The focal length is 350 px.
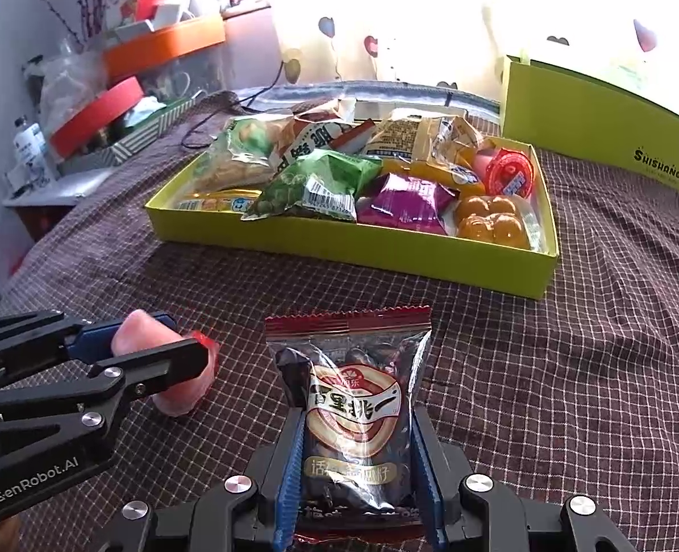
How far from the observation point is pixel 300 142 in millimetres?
241

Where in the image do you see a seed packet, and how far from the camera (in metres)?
[352, 410], 0.107 metres

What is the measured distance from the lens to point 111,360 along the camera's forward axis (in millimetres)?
106

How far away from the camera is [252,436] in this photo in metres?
0.14

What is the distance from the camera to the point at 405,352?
0.12 m

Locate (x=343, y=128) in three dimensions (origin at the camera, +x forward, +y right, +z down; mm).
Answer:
(231, 2, -104)

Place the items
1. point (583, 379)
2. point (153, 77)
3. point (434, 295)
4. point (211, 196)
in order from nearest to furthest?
1. point (583, 379)
2. point (434, 295)
3. point (211, 196)
4. point (153, 77)

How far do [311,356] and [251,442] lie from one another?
5.1 cm

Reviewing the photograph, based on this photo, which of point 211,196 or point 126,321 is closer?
point 126,321

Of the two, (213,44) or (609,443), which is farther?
(213,44)

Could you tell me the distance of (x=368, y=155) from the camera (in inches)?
9.16

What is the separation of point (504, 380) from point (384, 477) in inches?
3.25

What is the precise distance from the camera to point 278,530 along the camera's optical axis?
0.06 metres

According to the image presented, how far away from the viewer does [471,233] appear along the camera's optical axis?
191 mm

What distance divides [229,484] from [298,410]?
4.0 cm

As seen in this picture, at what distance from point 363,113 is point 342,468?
407 mm

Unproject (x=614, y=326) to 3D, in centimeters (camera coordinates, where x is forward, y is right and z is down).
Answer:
(14.8, 15.1, 2.2)

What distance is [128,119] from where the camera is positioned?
52.4 centimetres
